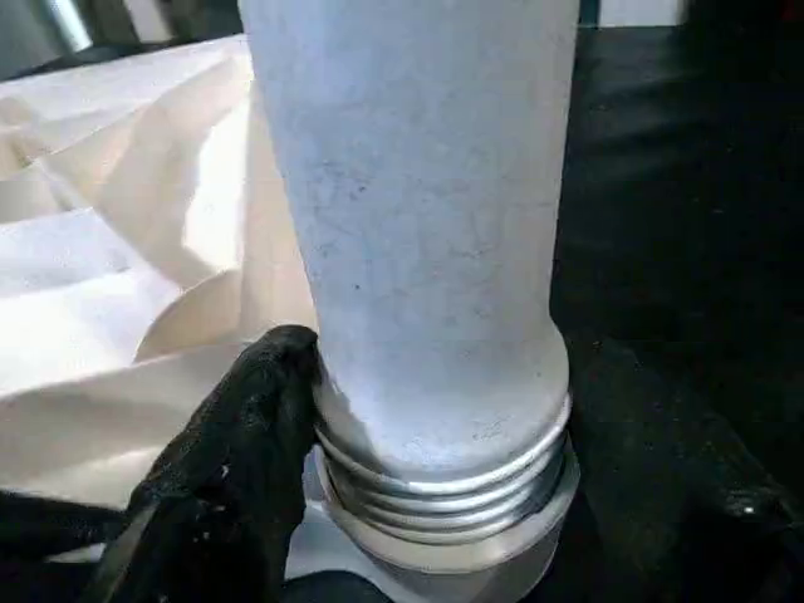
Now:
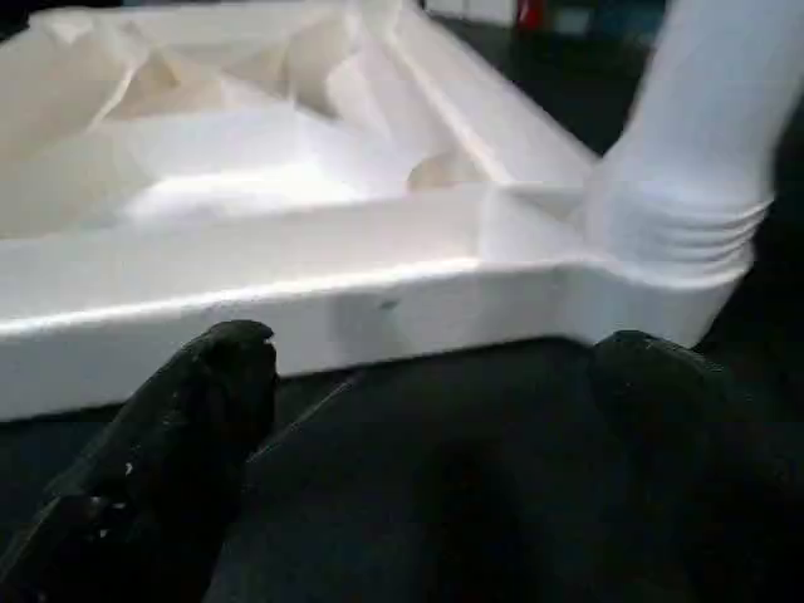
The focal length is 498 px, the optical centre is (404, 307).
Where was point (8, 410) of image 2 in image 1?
out of view
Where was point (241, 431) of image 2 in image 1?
on the gripper
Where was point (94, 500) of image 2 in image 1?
on the gripper
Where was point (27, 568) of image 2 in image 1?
on the gripper
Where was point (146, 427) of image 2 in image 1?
on the gripper
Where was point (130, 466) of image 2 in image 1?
on the gripper
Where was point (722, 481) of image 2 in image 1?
on the gripper
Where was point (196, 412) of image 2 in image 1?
on the gripper
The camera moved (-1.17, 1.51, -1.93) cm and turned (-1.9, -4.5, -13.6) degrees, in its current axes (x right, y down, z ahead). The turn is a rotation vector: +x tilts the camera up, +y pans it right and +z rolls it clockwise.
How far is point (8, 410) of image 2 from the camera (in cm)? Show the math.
In image 1: out of view, so can't triangulate
Depth by eye ≈ 15.5 cm
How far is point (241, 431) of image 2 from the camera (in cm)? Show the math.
In image 1: it moves with the camera, so can't triangulate
Depth by eye ≈ 7.9 cm
